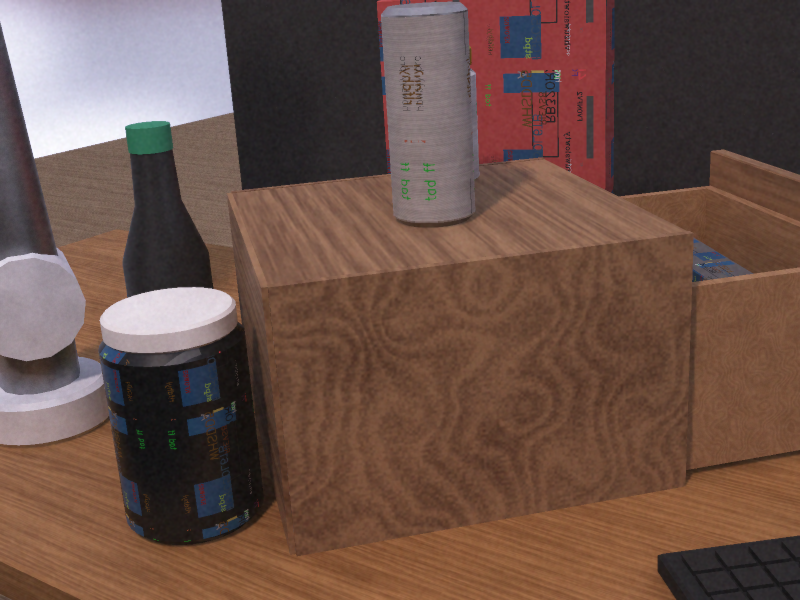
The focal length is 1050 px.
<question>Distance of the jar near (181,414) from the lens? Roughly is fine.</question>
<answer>That's 0.60 meters.</answer>
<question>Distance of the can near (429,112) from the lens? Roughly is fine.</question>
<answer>That's 0.63 meters.</answer>
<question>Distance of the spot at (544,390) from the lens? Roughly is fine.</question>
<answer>That's 0.62 meters.</answer>
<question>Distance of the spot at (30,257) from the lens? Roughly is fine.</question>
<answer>That's 0.74 meters.</answer>
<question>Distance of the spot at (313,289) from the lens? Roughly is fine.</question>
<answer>That's 0.57 meters.</answer>
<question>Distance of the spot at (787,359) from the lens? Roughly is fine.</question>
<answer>That's 0.66 meters.</answer>
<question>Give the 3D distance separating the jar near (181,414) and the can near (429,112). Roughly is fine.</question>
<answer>0.23 meters or so.</answer>
